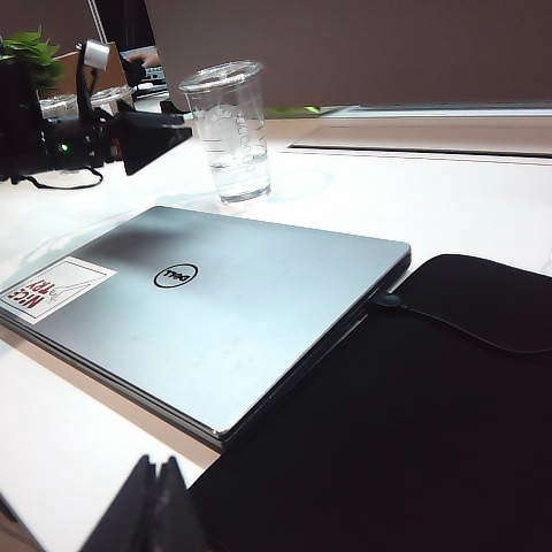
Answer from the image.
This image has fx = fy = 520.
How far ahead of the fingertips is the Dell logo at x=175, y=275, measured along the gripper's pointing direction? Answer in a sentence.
Depth-wise, along the approach, the Dell logo at x=175, y=275 lies in front of the fingers by 32.5 centimeters.
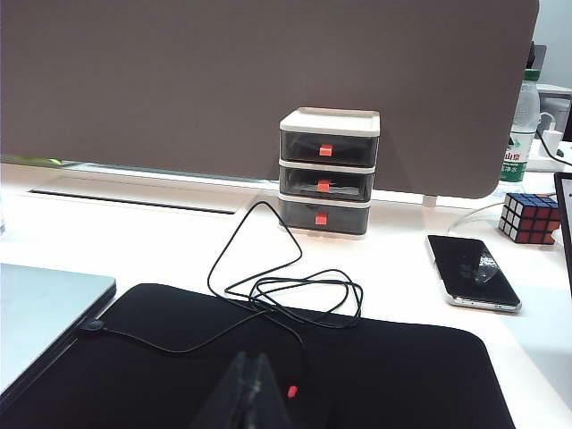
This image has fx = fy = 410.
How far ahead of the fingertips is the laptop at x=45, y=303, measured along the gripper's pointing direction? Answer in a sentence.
Depth-wise, along the approach, the laptop at x=45, y=303 lies in front of the fingers by 21.2 centimeters.
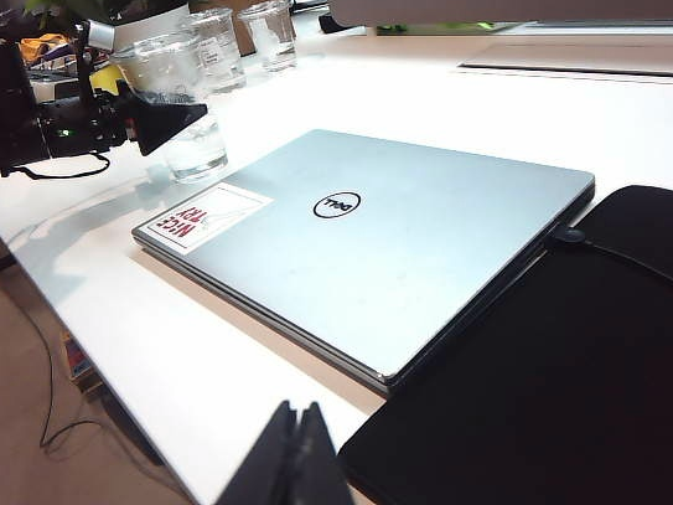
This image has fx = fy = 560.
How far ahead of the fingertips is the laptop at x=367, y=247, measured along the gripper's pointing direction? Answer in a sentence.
Depth-wise, along the approach, the laptop at x=367, y=247 lies in front of the fingers by 25.4 centimeters.
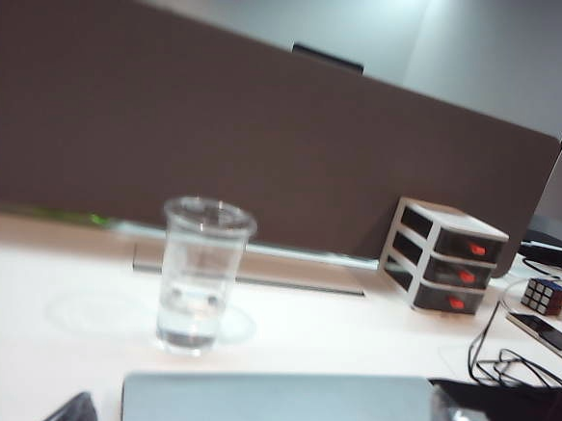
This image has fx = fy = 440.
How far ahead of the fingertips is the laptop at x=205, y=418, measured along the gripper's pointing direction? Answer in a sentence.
Depth-wise, along the approach, the laptop at x=205, y=418 lies in front of the fingers by 17.0 centimeters.
